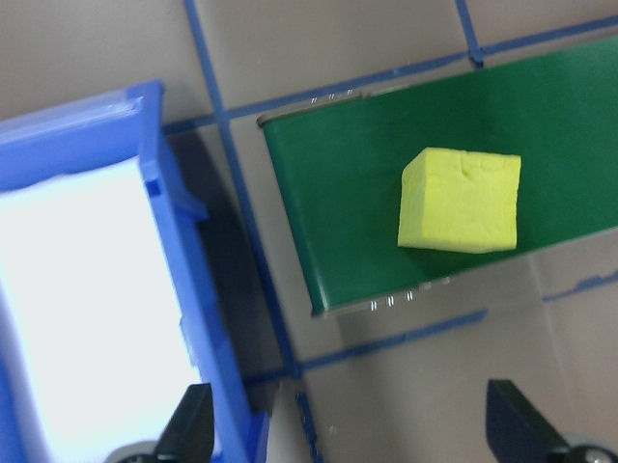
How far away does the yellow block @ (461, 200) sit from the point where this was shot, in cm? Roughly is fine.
30 cm
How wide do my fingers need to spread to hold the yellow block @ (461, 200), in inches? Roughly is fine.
3 in
